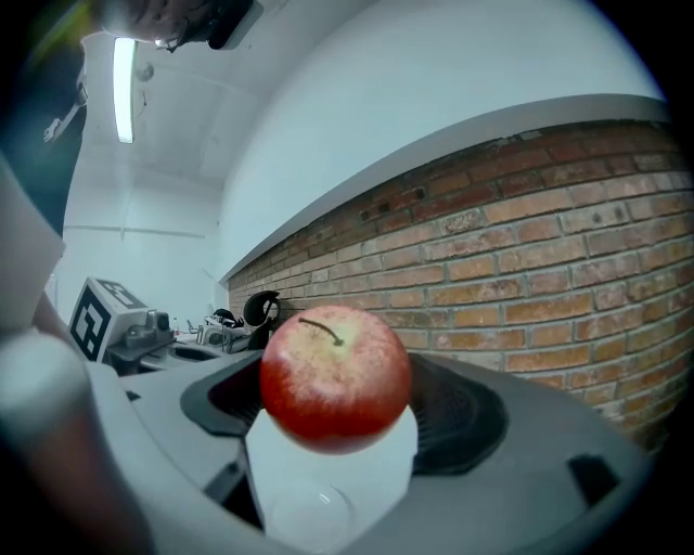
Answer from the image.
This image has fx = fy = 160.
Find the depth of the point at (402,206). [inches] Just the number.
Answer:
17.9
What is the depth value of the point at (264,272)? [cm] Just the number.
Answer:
111.5
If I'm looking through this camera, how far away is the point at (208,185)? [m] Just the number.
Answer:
1.971
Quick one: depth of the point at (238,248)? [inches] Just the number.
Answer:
44.9
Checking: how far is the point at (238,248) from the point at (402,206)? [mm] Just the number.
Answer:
1203
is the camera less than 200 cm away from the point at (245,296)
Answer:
yes
